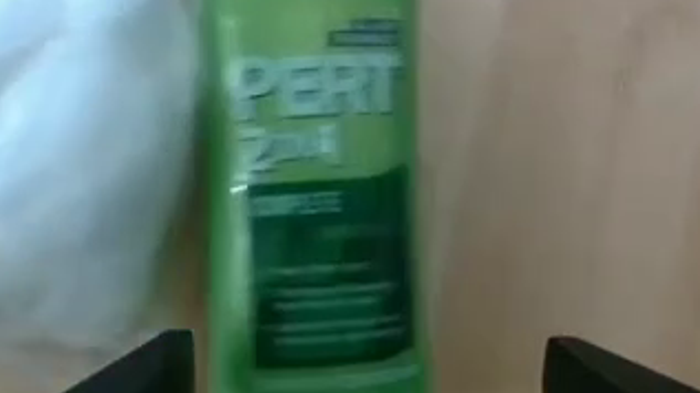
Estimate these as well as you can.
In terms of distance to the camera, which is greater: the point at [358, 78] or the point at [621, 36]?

point at [621, 36]

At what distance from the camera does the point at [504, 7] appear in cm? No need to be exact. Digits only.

14

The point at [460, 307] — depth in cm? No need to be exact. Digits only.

14

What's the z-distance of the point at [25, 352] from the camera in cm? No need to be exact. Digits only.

12

